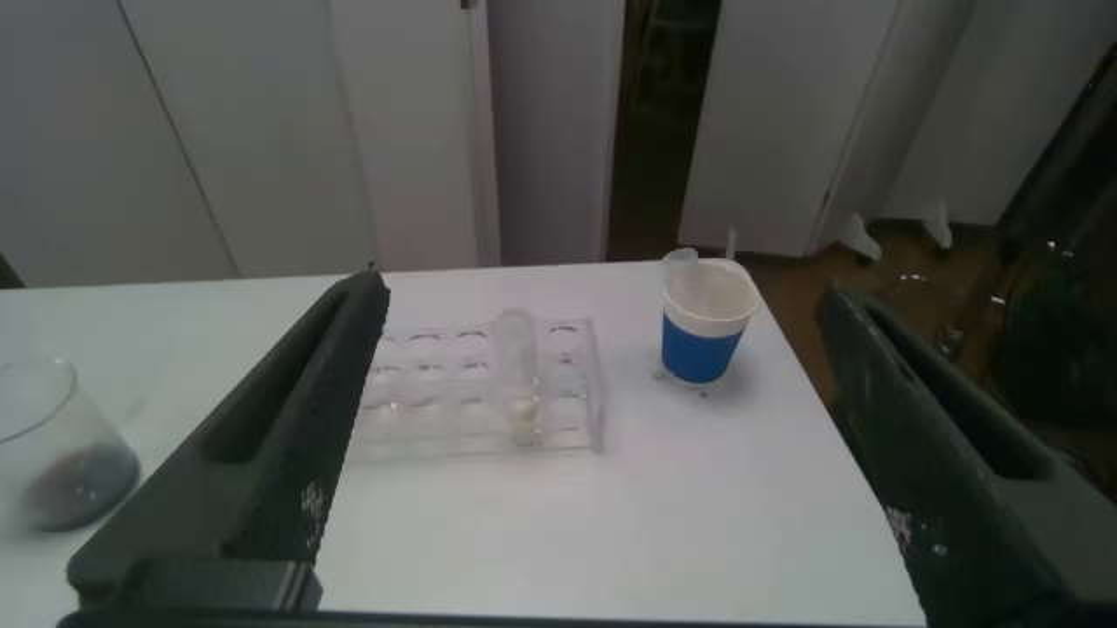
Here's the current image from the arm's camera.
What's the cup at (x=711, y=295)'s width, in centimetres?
6.4 cm

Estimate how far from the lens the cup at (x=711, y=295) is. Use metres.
0.470 m

